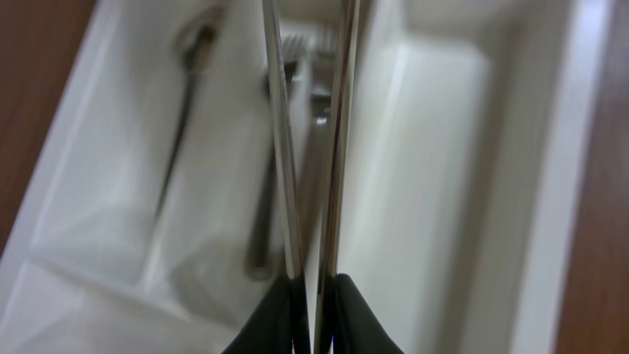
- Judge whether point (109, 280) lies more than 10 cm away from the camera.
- Yes
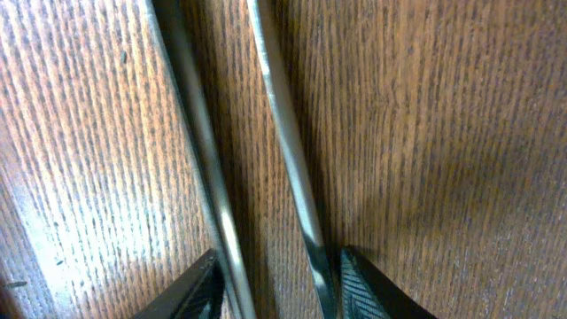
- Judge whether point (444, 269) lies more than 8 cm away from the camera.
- Yes
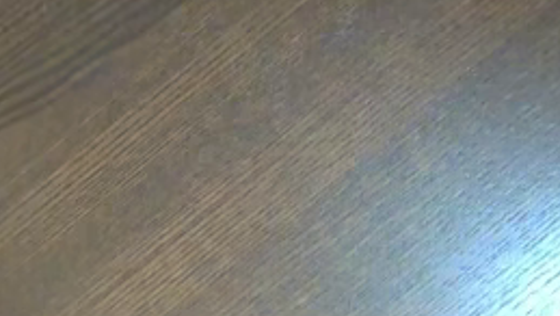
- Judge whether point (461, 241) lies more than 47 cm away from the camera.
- No
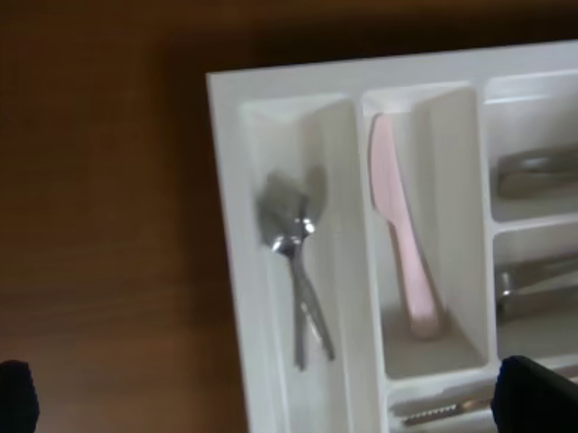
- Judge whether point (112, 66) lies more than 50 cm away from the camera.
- No
